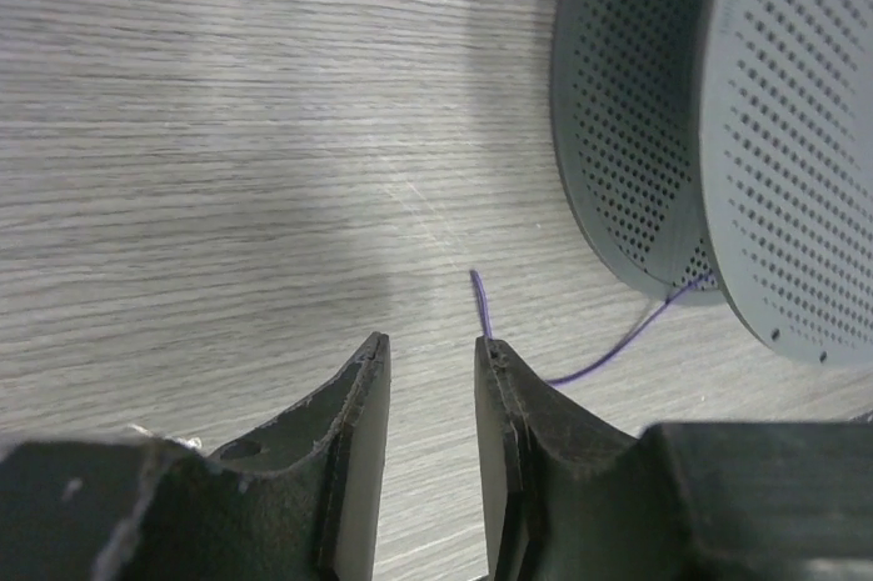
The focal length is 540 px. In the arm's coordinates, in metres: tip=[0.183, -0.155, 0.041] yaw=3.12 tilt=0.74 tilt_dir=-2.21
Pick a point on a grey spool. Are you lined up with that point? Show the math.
Grey spool: at (838, 155)
Spot straight below the gripper: (395, 314)
Offset right in the picture ≈ 0.109 m
Offset up in the picture ≈ 0.051 m
Picture right, in the arm's axes = (cos(yaw), sin(yaw)) = (cos(3.12), sin(3.12)) = (-1.000, 0.022)
Picture up, in the arm's axes = (-sin(yaw), cos(yaw)) = (-0.022, -1.000)
Move = offset right × picture right + offset up × picture up = 0.109 × (-1.000, 0.022) + 0.051 × (-0.022, -1.000) = (-0.110, -0.049) m
Target = tip + move = (0.183, -0.155) + (-0.110, -0.049) = (0.073, -0.204) m
Distance to move = √((-0.110)² + (-0.049)²) = 0.120 m
Lined up (within 0.02 m)? 0.120 ≥ 0.02, so no
